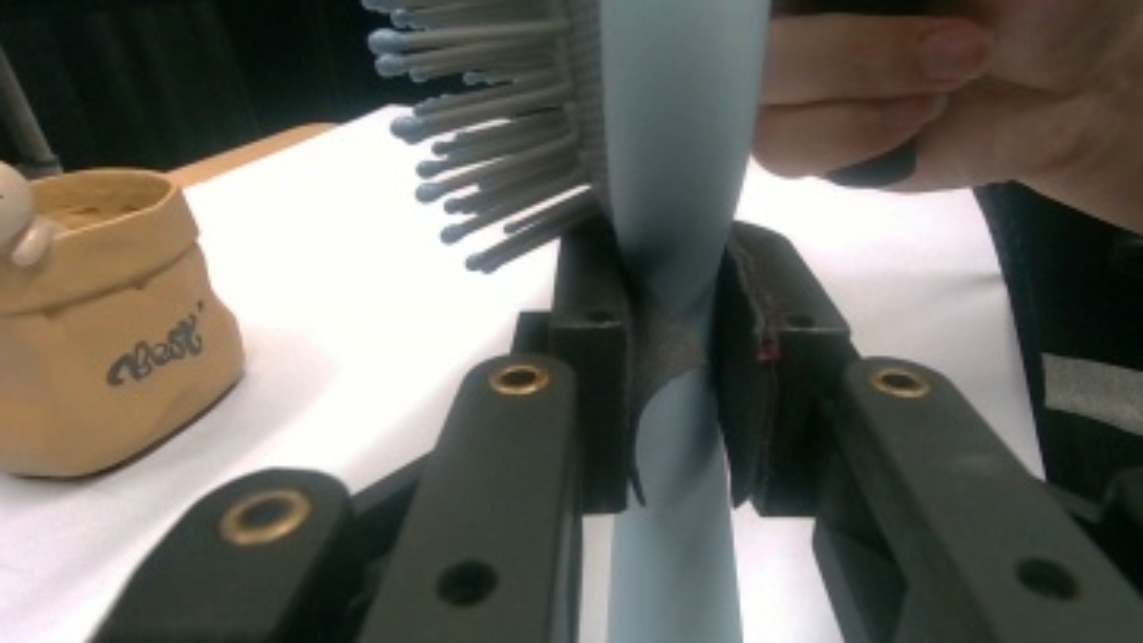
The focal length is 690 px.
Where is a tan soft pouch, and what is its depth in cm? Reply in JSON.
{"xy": [102, 329], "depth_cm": 20.6}
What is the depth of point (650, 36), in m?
0.079
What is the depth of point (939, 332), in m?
0.298
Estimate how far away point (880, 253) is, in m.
0.365
